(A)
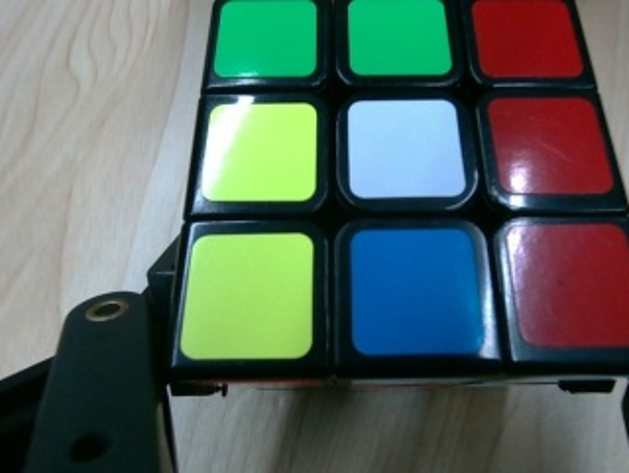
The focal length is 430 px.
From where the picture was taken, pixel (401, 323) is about 6.1 cm away.
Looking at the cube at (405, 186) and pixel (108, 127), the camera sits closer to the cube at (405, 186).
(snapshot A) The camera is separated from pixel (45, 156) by 13.5 cm.
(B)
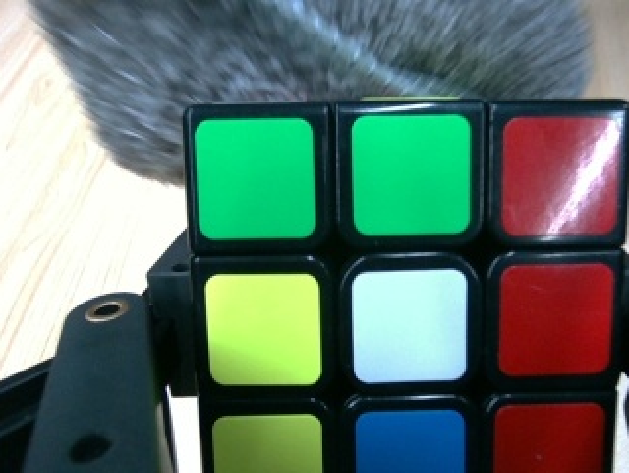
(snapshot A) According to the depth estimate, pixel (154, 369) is 6.3 cm from the camera.
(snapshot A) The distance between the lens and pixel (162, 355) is 6.9 cm.
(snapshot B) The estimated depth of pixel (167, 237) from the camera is 22.9 cm.
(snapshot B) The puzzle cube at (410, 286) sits 6.8 cm from the camera.
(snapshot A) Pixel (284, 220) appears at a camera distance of 6.9 cm.
